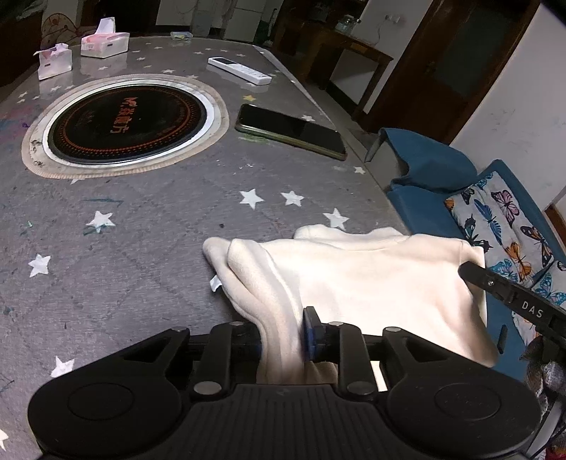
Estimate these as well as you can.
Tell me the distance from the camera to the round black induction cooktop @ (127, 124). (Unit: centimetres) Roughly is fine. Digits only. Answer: 27
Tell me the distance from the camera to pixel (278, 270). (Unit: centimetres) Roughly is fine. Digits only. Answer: 17
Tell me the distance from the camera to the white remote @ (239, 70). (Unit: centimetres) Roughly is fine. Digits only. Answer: 45
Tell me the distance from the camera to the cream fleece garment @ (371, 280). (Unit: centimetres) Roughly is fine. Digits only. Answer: 20
